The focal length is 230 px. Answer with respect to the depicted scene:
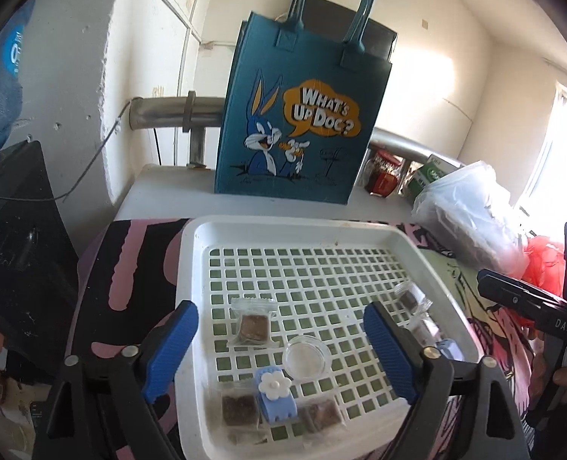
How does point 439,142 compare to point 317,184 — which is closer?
point 317,184

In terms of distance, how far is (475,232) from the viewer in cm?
37.7

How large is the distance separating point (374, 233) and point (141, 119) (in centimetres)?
44.0

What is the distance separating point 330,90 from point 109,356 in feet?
1.461

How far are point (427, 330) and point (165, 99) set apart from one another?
1.689 ft

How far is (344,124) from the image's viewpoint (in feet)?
1.184

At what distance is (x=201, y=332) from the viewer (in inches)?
6.69

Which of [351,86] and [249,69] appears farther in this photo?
[351,86]

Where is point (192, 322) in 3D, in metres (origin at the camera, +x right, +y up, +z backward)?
(-0.042, -0.042, -0.095)

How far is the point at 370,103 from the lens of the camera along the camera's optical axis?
338 millimetres

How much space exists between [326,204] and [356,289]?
0.212m

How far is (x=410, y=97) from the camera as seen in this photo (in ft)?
4.743

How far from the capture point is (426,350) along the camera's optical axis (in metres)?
0.065

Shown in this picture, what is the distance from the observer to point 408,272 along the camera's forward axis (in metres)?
0.299

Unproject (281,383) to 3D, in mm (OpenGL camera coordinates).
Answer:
(-1, -102, -131)

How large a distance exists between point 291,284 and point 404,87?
1900 millimetres

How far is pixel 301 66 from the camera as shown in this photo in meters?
0.293

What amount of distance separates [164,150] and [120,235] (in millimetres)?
508

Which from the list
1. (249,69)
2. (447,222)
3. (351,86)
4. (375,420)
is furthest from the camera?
(447,222)

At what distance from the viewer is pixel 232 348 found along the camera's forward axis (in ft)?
0.549

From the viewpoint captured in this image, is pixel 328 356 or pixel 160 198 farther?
pixel 160 198

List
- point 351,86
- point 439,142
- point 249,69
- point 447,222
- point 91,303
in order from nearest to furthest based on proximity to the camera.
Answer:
point 91,303
point 249,69
point 351,86
point 447,222
point 439,142

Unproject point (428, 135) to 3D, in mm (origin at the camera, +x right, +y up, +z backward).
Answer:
(1315, 877, -1694)
